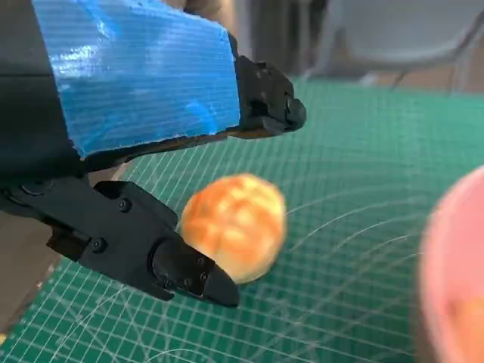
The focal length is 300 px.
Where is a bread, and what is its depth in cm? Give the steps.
Pixel: (232, 219)
Opposite edges: (201, 190), (278, 252)
Size in the image = sqrt((278 - 201)^2 + (252 - 190)^2) = 99 px
Actual size: about 6.4 cm
Depth = focal length * actual size / size in the image = 300 * 6.4 / 99 = 19.4 cm
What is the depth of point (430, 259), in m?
0.110
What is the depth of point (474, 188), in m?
0.138
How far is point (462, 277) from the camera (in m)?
0.164
